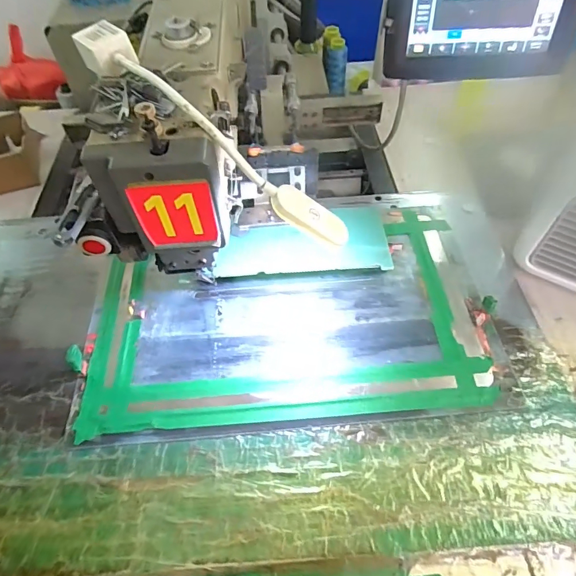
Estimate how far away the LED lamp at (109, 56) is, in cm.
37.3
